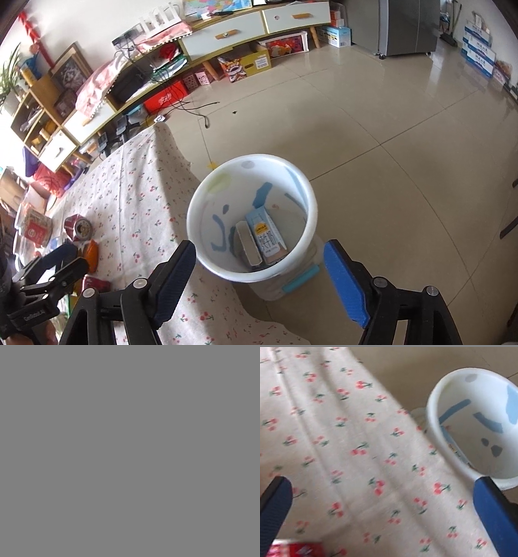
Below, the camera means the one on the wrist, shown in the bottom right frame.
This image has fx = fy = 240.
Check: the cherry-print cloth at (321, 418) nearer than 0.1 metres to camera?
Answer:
Nope
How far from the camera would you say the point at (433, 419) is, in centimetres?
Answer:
I'd estimate 28.9 centimetres.
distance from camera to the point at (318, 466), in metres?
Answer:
Looks like 0.224 metres.
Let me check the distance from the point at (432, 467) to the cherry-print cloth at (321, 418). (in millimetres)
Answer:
roughly 129 millimetres
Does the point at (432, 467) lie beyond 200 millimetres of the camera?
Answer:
Yep
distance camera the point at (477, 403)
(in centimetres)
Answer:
The depth is 40.4 centimetres.
